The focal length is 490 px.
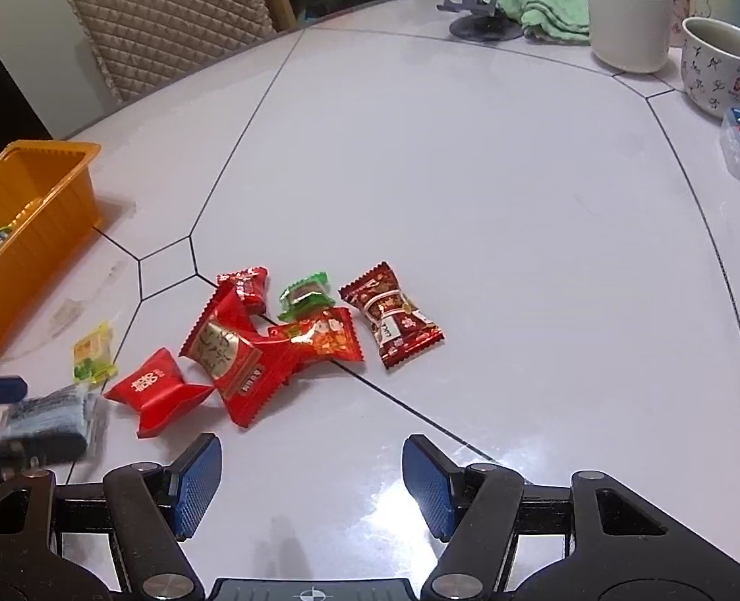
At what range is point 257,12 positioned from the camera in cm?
101.2

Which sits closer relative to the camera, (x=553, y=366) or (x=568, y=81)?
(x=553, y=366)

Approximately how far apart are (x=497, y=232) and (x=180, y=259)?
0.723ft

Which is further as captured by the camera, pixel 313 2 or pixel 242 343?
pixel 313 2

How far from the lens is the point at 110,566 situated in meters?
0.203

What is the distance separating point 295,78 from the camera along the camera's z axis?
1.580 feet

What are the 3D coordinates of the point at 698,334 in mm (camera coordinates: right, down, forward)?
(180, 16, 225)

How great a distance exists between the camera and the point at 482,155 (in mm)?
342

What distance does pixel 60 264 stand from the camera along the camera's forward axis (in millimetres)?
368

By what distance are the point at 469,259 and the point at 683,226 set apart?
14.9 cm

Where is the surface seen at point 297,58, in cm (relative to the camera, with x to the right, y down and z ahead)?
(-7.7, -28.2, 51.8)

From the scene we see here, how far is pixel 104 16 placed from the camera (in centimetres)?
88.2

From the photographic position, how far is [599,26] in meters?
0.368

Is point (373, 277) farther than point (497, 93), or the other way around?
point (497, 93)

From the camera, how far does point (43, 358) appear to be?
306mm

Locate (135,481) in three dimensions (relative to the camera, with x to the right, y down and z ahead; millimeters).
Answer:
(-43, 34, 80)

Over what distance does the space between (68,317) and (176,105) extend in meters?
0.306

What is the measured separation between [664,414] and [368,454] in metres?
0.148

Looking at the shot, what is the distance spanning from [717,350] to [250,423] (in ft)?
0.833

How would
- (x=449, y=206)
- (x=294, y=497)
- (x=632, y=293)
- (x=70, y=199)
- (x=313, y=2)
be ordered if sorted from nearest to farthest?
(x=294, y=497) → (x=632, y=293) → (x=449, y=206) → (x=70, y=199) → (x=313, y=2)

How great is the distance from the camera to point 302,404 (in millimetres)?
247

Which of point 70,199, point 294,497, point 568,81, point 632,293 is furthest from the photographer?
point 568,81

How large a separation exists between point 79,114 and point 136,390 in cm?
140.5
